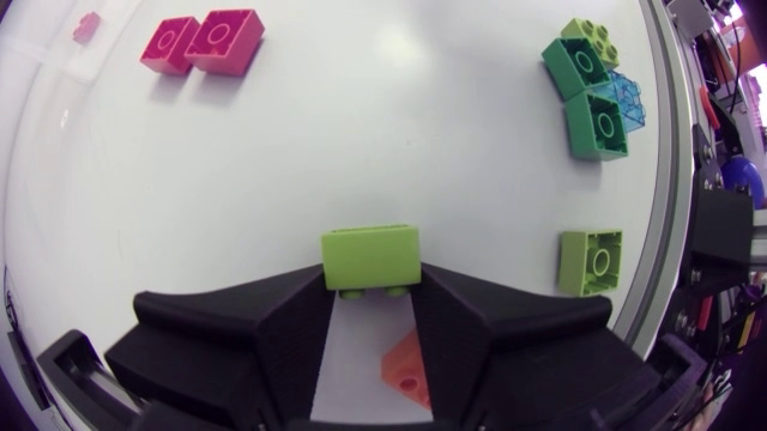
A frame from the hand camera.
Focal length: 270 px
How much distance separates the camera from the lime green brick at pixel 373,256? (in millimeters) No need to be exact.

85 mm

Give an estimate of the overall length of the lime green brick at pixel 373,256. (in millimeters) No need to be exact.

31 mm

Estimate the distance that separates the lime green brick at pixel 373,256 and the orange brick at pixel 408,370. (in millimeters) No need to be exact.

52 mm

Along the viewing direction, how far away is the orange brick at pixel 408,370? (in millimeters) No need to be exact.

91 mm

